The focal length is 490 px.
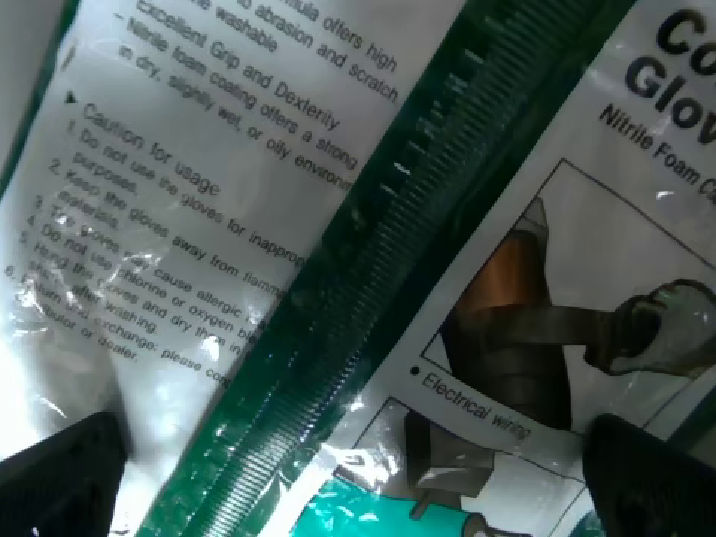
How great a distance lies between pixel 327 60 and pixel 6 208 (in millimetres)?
63

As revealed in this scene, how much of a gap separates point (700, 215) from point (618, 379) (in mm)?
33

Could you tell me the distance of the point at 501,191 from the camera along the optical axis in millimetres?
83

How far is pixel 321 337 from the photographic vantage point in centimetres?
9.1

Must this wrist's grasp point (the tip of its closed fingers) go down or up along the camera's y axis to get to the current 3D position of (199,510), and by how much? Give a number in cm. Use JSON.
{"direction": "down", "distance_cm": 1.8}

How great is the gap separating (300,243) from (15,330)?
0.190 ft

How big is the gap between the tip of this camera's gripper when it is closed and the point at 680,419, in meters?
0.068

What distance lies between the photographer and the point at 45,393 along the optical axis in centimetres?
9.4

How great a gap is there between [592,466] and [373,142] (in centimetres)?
7.4

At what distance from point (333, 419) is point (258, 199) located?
0.045m

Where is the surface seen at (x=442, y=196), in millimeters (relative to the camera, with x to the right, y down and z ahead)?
(14, -12, 83)

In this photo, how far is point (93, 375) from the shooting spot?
9.3cm

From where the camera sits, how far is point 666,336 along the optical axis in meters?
0.091

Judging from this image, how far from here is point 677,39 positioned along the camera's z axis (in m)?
0.076

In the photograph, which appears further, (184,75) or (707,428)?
(707,428)

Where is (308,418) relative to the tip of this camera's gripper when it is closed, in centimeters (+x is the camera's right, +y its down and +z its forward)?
(-0.7, -0.4, 0.0)

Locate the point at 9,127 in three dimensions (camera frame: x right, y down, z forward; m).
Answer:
(-0.062, -0.025, 0.084)

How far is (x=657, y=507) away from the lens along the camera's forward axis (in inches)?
2.98

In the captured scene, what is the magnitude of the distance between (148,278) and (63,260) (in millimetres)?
16

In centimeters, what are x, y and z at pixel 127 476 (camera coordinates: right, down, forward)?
(-4.8, 4.3, 9.9)

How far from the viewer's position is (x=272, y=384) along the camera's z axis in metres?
0.093

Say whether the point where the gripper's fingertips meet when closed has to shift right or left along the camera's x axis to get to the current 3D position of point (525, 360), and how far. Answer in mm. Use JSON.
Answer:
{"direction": "right", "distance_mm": 34}

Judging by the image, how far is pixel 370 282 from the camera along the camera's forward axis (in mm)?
88
